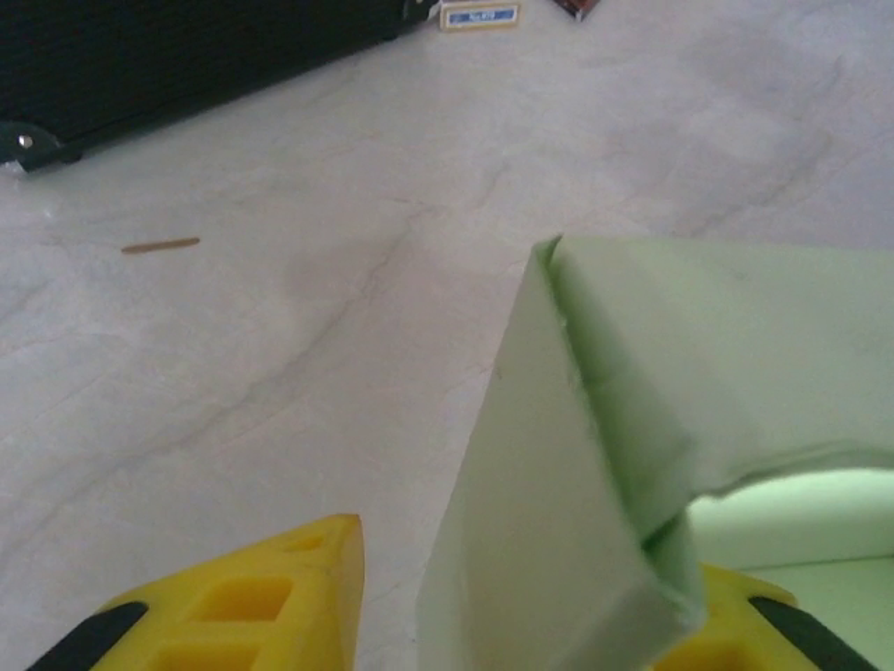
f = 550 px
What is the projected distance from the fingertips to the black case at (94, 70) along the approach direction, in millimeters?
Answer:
approx. 245 millimeters
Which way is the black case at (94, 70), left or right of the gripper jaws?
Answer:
left
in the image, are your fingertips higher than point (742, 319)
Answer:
no
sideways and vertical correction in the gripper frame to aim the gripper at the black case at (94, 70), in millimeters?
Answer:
left 179 millimeters, then up 73 millimeters
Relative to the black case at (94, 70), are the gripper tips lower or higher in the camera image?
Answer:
lower
